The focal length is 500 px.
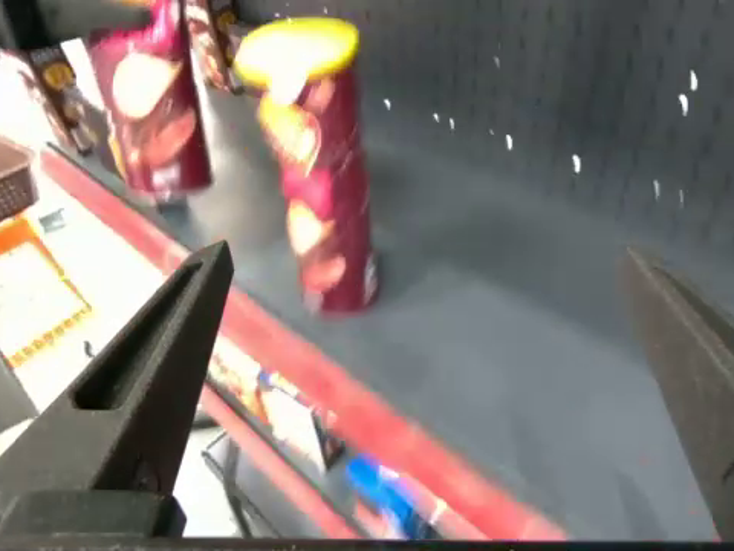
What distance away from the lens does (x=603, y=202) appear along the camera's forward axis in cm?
46.7

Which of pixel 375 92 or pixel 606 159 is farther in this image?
pixel 375 92

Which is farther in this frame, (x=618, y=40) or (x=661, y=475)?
(x=618, y=40)

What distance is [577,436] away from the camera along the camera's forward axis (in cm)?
30.5

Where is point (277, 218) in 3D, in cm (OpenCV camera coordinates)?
(-8.9, -5.7, 50.0)

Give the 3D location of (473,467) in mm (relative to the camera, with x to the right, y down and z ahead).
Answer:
(65, 118, 301)

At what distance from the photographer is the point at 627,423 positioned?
30.6 centimetres

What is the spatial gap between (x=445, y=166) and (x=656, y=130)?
213mm

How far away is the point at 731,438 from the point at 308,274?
0.334m

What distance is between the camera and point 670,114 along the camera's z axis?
15.75 inches

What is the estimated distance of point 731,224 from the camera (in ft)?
1.328

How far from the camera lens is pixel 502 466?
298 mm

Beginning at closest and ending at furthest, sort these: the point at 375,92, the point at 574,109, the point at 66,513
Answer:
the point at 66,513 → the point at 574,109 → the point at 375,92

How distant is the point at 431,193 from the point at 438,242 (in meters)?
0.081

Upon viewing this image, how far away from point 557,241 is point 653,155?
0.114 metres

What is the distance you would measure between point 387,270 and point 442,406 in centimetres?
14.5

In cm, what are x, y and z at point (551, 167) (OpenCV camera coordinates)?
(19.1, -11.1, 50.3)

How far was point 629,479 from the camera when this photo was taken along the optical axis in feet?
0.924

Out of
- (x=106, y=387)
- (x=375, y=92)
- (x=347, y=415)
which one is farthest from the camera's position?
(x=375, y=92)

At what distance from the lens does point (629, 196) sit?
454 millimetres

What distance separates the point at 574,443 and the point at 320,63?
28.0 cm

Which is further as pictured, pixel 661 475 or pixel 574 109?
pixel 574 109

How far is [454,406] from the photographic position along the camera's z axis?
0.332m
